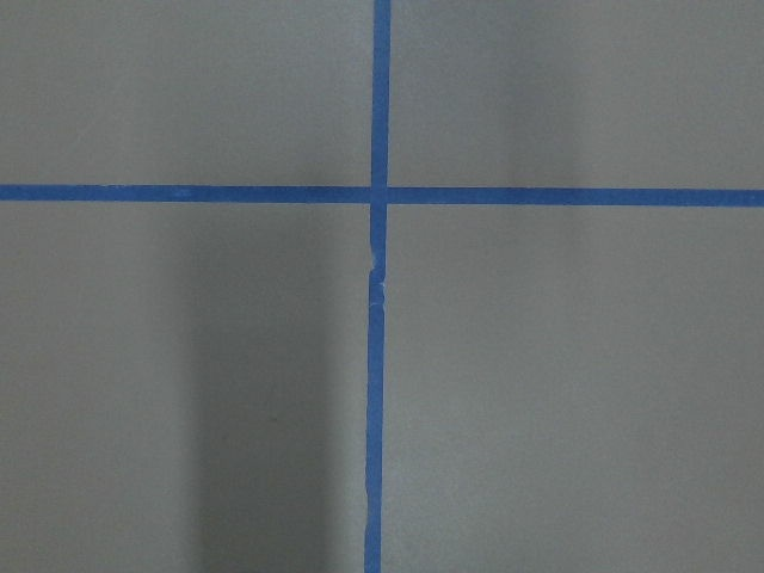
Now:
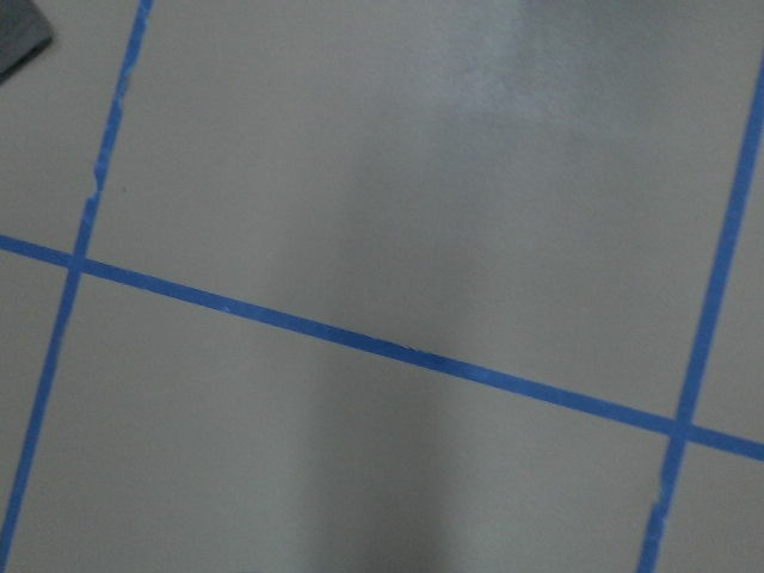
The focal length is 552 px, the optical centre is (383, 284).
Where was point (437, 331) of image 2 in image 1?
[145, 164]
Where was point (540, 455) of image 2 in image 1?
[273, 260]
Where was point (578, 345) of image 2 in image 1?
[283, 142]
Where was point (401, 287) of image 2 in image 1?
[99, 129]
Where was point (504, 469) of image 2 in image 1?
[243, 283]
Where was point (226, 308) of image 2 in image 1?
out of view
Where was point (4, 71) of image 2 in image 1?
out of view
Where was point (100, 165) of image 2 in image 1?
out of view
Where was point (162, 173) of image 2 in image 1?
out of view
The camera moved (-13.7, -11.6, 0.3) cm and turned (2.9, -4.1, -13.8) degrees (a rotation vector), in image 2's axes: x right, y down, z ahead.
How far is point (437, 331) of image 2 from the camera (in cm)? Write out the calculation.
Same point in image 1: (145, 164)
Lens distortion: small
Corrected for the turn = (145, 164) rotated by (-2.9, 4.1, 13.8) degrees = (223, 149)
Parallax in x = 223 - 437 = -214 px
Pixels from centre = 223 - 383 = -160 px
Depth = (focal length × move right - pixels from centre × move ahead) / parallax = (552 × (-13.7) - (-160) × 0.3) / (-214) = (-7562.4 - (-48)) / (-214) = -7514.4 / (-214) = 35.1 cm
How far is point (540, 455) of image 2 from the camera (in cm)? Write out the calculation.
Same point in image 1: (273, 260)
Lens distortion: small
Corrected for the turn = (273, 260) rotated by (-2.9, 4.1, 13.8) degrees = (319, 267)
Parallax in x = 319 - 540 = -221 px
Pixels from centre = 319 - 383 = -64 px
Depth = (focal length × move right - pixels from centre × move ahead) / parallax = (552 × (-13.7) - (-64) × 0.3) / (-221) = (-7562.4 - (-19.2)) / (-221) = -7543.2 / (-221) = 34.1 cm
